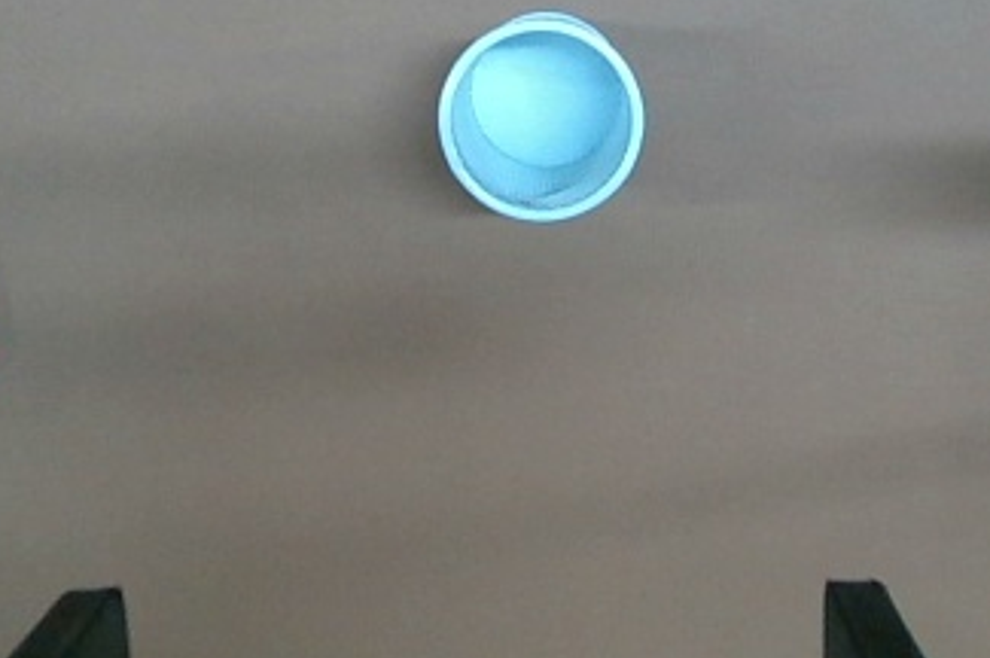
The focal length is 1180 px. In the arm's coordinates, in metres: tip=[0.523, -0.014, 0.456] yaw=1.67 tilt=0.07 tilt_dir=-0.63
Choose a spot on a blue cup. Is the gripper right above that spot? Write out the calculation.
Blue cup: at (537, 102)
Where the gripper would land: (564, 149)
Offset right in the image ≈ -0.013 m
Offset up in the image ≈ 0.024 m
Image right, in the arm's axes = (cos(yaw), sin(yaw)) = (cos(1.67), sin(1.67)) = (-0.099, 0.995)
Image up, in the arm's axes = (-sin(yaw), cos(yaw)) = (-0.995, -0.099)
Move = offset right · image right + offset up · image up = -0.013 · (-0.099, 0.995) + 0.024 · (-0.995, -0.099) = (-0.023, -0.015) m
New position = tip + move = (0.523, -0.014) + (-0.023, -0.015) = (0.500, -0.029) m
Length of the move = √((-0.023)² + (-0.015)²) = 0.027 m
Lined up (within 0.02 m)? 0.027 ≥ 0.02, so no
